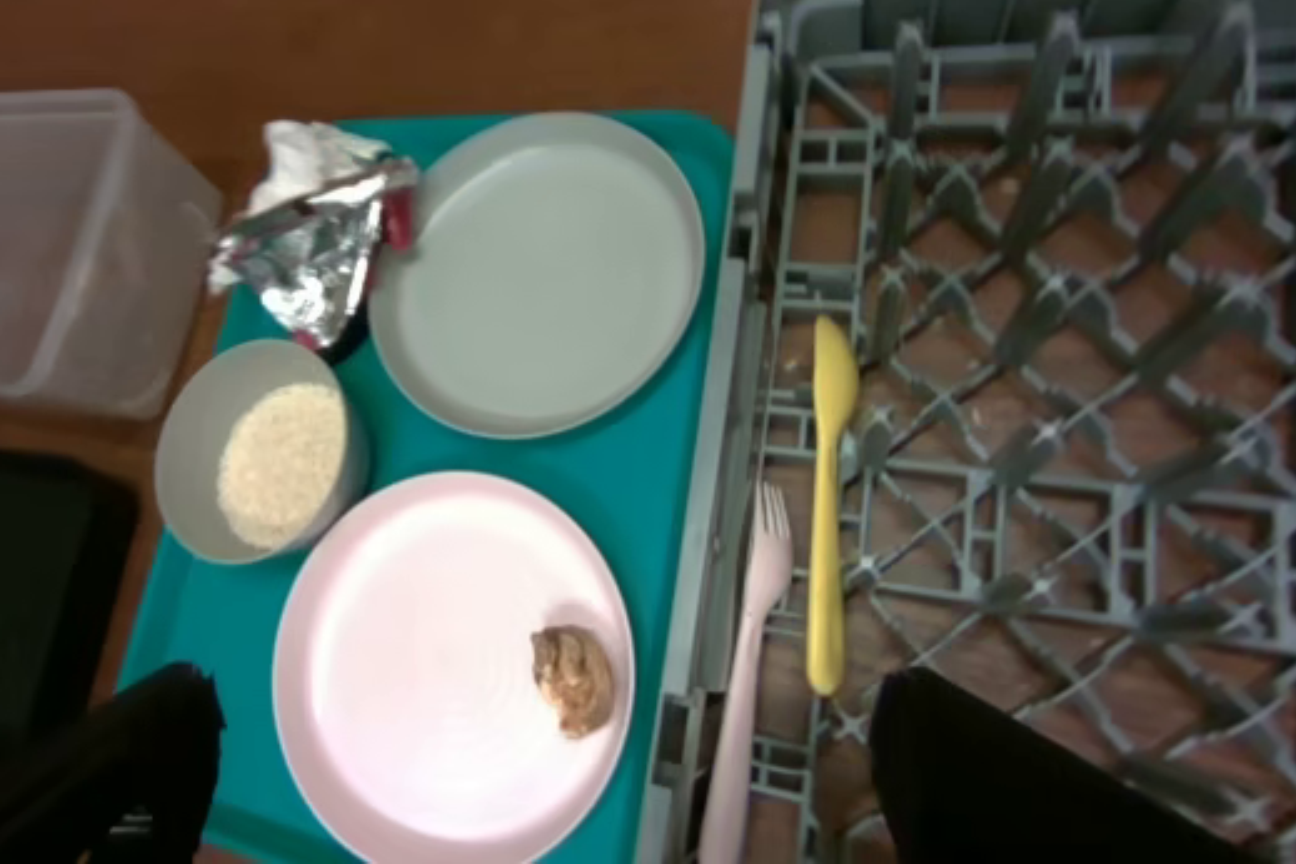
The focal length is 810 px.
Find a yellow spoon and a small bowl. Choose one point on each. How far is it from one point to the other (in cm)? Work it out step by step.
Yellow spoon: at (832, 348), depth ≈ 34.7 cm
Small bowl: at (265, 365), depth ≈ 45.0 cm
Offset across the image ≈ 27.9 cm
Depth offset = 45.0 - 34.7 = 10.3 cm
Straight-line distance = sqrt(offset across the image^2 + depth offset^2) = sqrt(27.9^2 + 10.3^2) = 29.7 cm
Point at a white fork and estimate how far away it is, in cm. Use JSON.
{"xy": [770, 525], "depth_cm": 34.2}
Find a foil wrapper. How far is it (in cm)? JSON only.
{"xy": [293, 250], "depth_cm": 45.7}
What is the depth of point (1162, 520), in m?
0.31
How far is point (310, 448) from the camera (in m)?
0.45
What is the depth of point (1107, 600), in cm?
31.3
